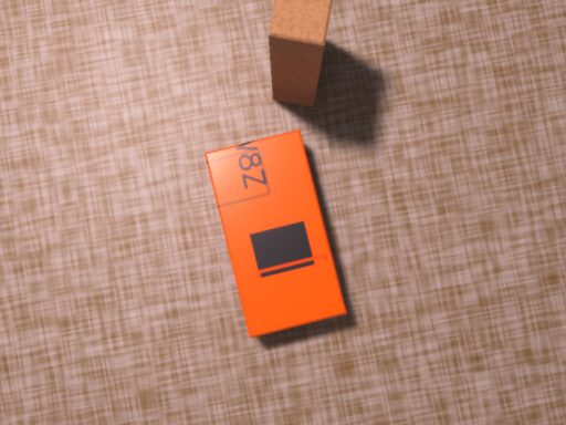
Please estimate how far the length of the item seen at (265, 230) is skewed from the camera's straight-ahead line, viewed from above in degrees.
12 degrees.
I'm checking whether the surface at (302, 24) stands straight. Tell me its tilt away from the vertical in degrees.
90 degrees.
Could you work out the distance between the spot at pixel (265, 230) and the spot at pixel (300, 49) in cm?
8.0 cm.
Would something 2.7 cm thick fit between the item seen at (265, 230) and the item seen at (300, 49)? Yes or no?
No.
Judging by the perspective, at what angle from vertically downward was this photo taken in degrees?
4 degrees.
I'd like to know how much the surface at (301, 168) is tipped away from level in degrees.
1 degree.
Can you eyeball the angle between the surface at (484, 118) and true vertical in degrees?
90 degrees.
